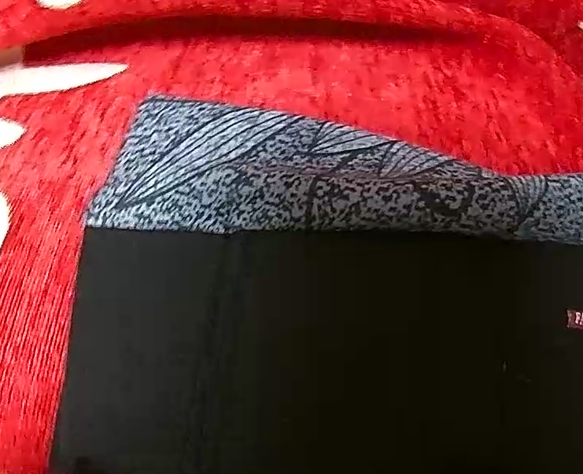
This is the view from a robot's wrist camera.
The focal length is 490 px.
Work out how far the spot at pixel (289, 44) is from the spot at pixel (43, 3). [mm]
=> 114 millimetres.
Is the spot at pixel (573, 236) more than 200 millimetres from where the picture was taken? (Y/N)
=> N.
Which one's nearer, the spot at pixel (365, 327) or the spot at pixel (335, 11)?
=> The spot at pixel (365, 327).
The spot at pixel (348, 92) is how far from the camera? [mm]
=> 205 millimetres.
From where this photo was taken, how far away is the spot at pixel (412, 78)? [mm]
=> 213 millimetres.
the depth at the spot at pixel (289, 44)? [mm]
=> 221 millimetres.
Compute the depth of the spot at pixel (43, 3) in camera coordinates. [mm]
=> 171 millimetres.
